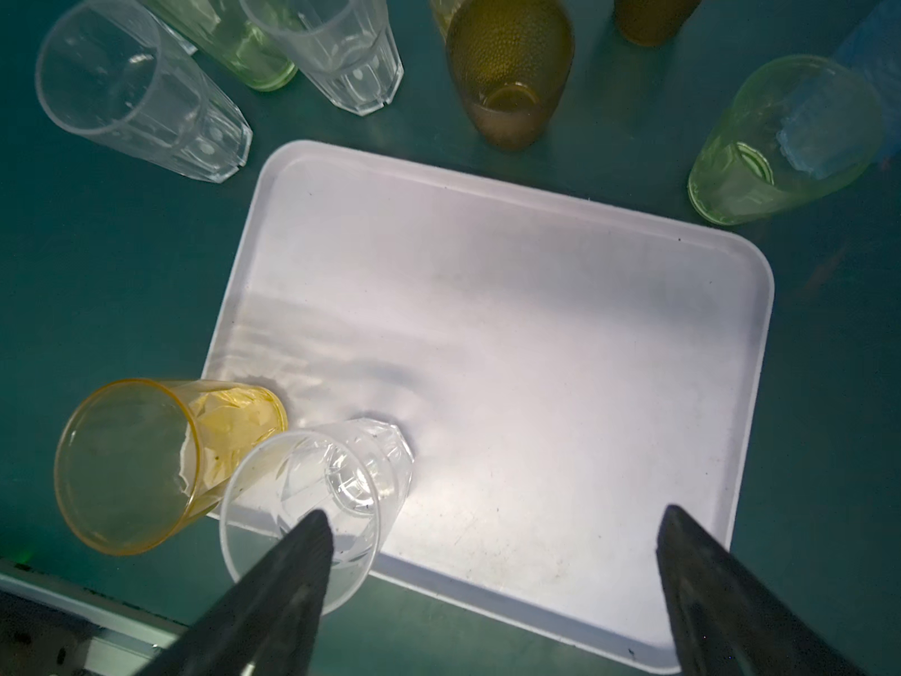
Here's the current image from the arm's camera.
**How far forward of the tool tip is the tray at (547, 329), along the tool axis? Measure in centimeters.**
18.4 cm

**How far laterally do the gripper fingers have to travel to be aligned with the tray? Measure in centimeters.**
4.4 cm right

